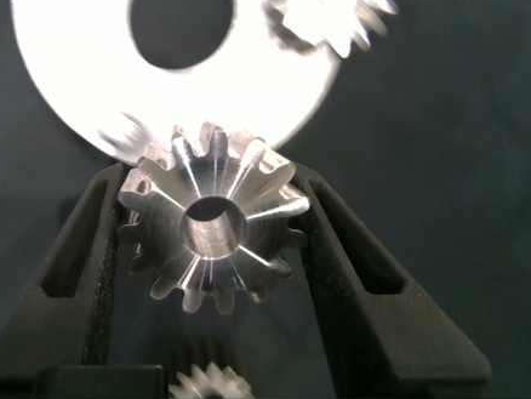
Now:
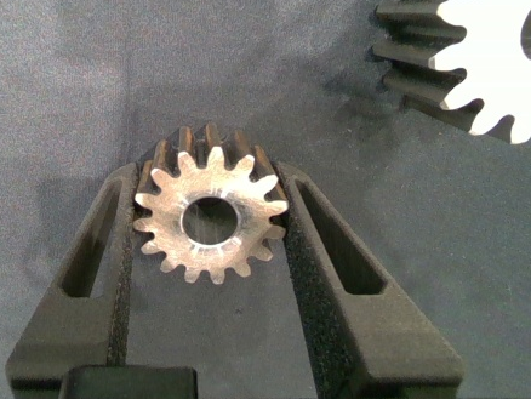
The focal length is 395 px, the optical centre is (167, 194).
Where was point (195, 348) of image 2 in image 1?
out of view
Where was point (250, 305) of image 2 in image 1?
out of view
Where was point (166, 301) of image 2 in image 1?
out of view
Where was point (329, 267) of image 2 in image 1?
on the gripper
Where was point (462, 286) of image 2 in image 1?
out of view
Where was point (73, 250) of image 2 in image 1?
on the gripper
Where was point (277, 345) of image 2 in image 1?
out of view
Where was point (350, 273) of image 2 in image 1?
on the gripper
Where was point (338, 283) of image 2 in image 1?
on the gripper
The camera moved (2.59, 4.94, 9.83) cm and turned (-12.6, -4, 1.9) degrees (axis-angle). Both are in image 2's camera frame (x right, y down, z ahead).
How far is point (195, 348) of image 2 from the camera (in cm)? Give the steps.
In image 1: out of view, so can't triangulate
Estimated depth ≈ 15.8 cm
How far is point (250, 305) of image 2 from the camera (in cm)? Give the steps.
In image 1: out of view, so can't triangulate
Estimated depth ≈ 14.7 cm
